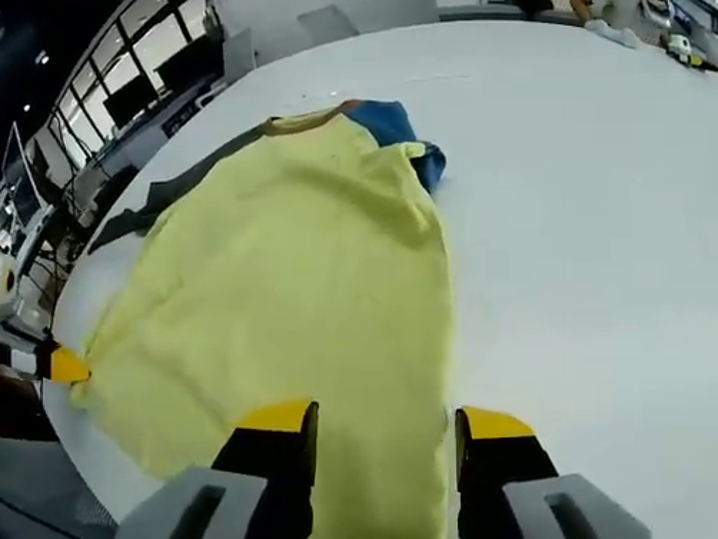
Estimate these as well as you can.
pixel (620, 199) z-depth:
15.2 cm
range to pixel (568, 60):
32.5 cm
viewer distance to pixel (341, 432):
12.6 cm
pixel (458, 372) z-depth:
12.9 cm
